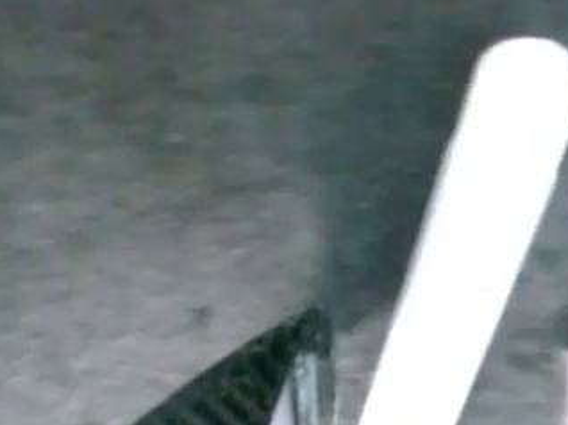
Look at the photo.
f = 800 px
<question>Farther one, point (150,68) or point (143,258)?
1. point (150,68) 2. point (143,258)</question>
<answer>2.</answer>
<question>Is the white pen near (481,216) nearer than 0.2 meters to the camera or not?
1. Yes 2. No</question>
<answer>1.</answer>
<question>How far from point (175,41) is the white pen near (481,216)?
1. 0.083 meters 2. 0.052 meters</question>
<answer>2.</answer>
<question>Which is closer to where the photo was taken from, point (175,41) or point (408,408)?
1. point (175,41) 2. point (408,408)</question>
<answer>1.</answer>
